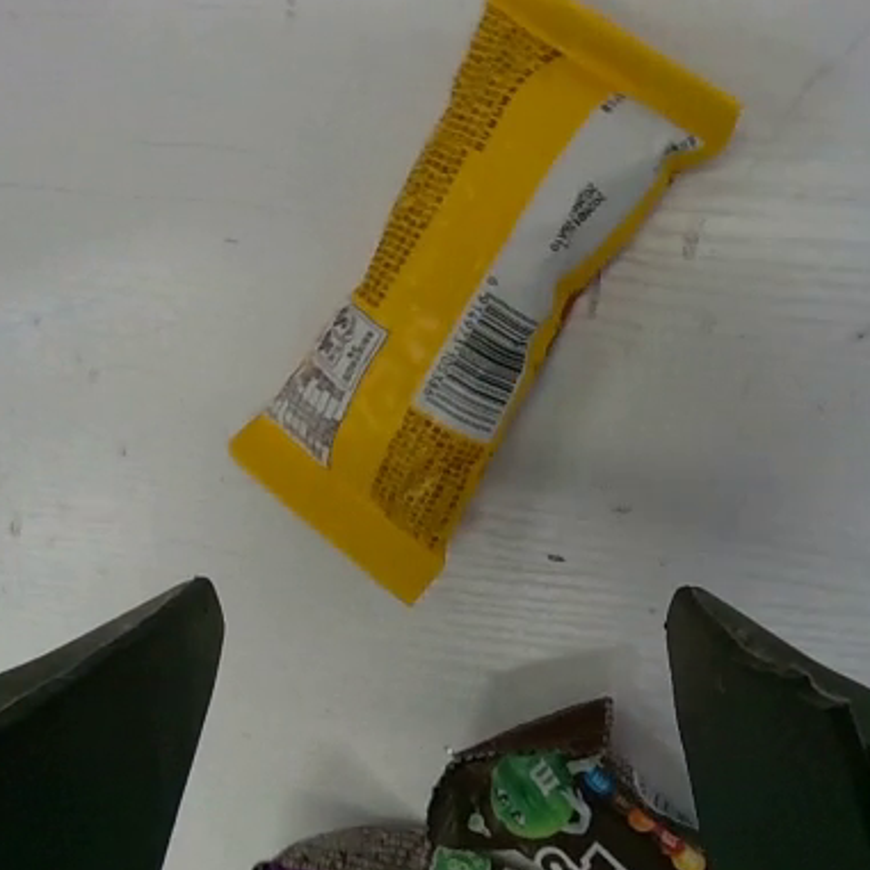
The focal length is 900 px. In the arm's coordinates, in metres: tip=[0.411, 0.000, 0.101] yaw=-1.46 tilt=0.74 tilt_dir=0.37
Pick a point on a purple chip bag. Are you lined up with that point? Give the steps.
Purple chip bag: at (542, 795)
Going straight down, the gripper lands at: (533, 516)
Error right in the picture: about 0.009 m
Error up in the picture: about -0.060 m
Picture right, in the arm's axes = (cos(yaw), sin(yaw)) = (cos(-1.46), sin(-1.46)) = (0.111, -0.994)
Picture up, in the arm's axes = (-sin(yaw), cos(yaw)) = (0.994, 0.111)
Move = error right * picture right + error up * picture up = 0.009 * (0.111, -0.994) + (-0.060) * (0.994, 0.111) = (-0.059, -0.016) m
New position = tip + move = (0.411, 0.000) + (-0.059, -0.016) = (0.352, -0.016) m
Length of the move = sqrt((-0.059)^2 + (-0.016)^2) = 0.061 m
Lined up (within 0.02 m)? 0.061 >= 0.02, so no
